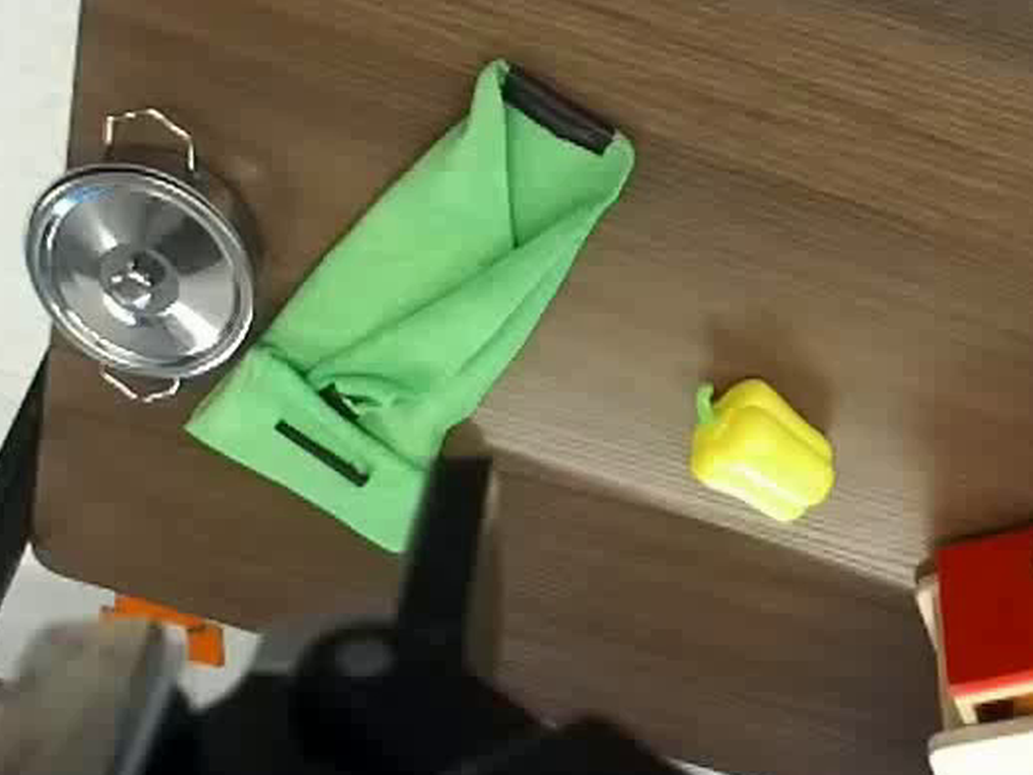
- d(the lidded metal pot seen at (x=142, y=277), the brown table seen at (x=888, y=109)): 31.5 centimeters
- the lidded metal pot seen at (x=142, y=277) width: 10.0 centimeters
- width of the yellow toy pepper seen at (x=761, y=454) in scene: 6.7 centimeters
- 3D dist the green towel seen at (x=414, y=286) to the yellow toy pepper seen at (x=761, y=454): 16.6 centimeters
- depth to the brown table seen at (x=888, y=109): 56.6 centimeters
